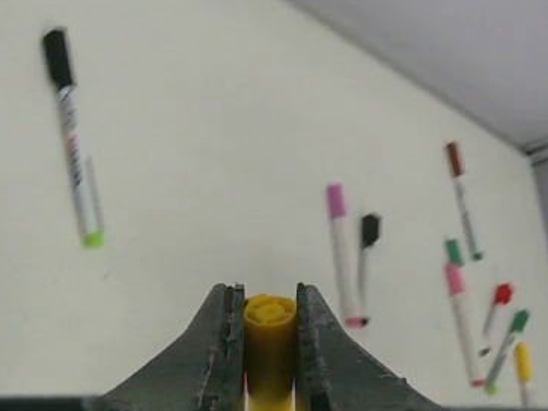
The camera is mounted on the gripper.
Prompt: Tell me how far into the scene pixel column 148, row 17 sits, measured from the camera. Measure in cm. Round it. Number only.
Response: 44

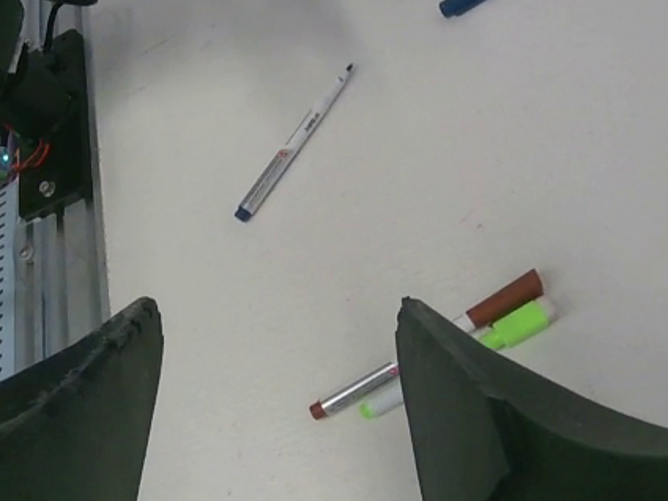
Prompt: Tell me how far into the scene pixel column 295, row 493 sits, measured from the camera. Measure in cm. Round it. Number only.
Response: 33

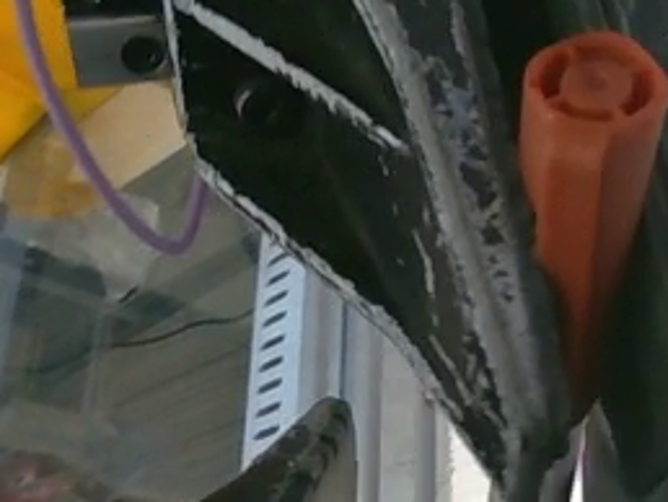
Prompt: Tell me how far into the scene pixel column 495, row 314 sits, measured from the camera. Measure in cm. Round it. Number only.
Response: 9

